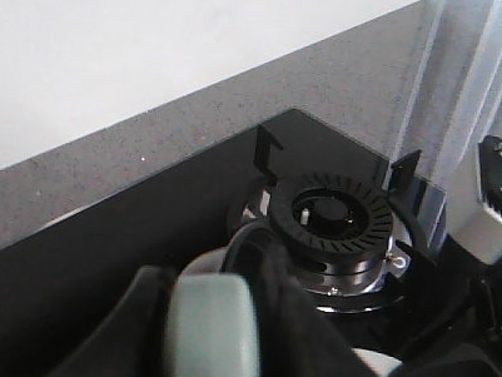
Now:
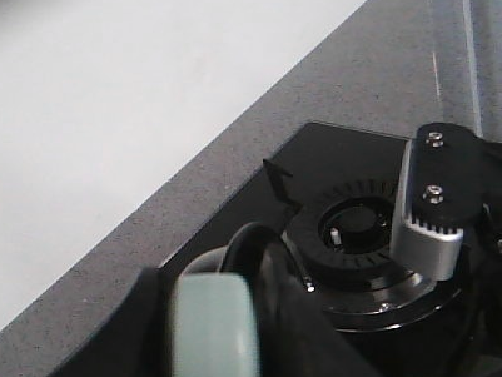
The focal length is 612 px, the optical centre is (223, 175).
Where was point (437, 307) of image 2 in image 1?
[378, 306]
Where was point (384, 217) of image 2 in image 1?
[354, 215]
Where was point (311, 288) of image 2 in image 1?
hidden
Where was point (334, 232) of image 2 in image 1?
[306, 212]
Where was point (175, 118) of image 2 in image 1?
[177, 55]
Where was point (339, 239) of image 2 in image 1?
[307, 220]
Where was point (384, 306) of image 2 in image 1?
[333, 290]
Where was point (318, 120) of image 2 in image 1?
[303, 110]
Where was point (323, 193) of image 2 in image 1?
[302, 175]
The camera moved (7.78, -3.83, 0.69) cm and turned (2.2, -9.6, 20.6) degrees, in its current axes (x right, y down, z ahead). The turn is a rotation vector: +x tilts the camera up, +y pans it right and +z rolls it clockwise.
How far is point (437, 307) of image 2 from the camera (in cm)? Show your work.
In image 1: (378, 306)
Lens distortion: small
Without the rotation = (378, 306) rotated by (-2.2, 9.6, -20.6) degrees = (537, 253)
Disparity in x = 537 - 437 = 100 px
Pixels from centre = 537 - 223 = 314 px
Depth = (focal length × move right - pixels from centre × move ahead) / disparity = (612 × 7.78 - 314 × 0.69) / 100 = (4761.36 - 216.66) / 100 = 4544.7 / 100 = 45.4 cm
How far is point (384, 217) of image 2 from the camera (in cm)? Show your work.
In image 1: (354, 215)
Lens distortion: small
Without the rotation = (354, 215) rotated by (-2.2, 9.6, -20.6) degrees = (475, 171)
Disparity in x = 475 - 384 = 91 px
Pixels from centre = 475 - 223 = 252 px
Depth = (focal length × move right - pixels from centre × move ahead) / disparity = (612 × 7.78 - 252 × 0.69) / 91 = (4761.36 - 173.88) / 91 = 4587.48 / 91 = 50.4 cm
